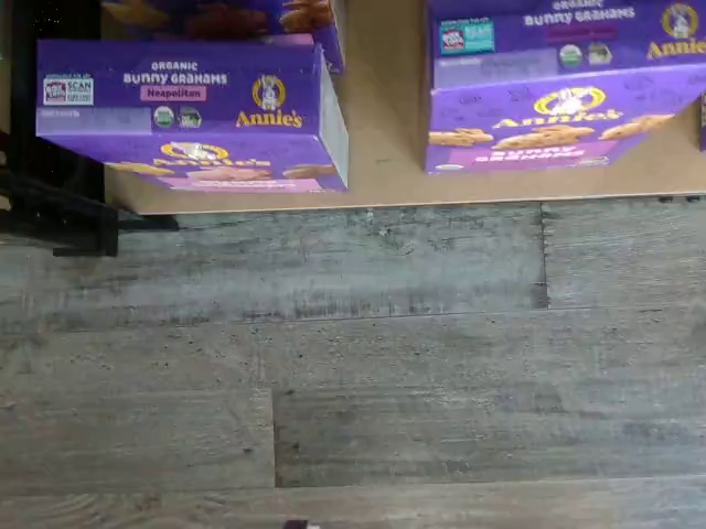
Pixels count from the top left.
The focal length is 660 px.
**Tell me how far into the scene the point at <667, 62> sits, measured from the camera.
A: 30.5 centimeters
B: 62.8 centimeters**
A

**What's the depth to the point at <655, 189>?
A: 79.9 centimeters
B: 127.3 centimeters
C: 31.4 centimeters
D: 50.1 centimeters**
D

**Find the distance between the point at <670, 101> and the camera.
A: 20.6 centimeters
B: 34.9 centimeters**
B

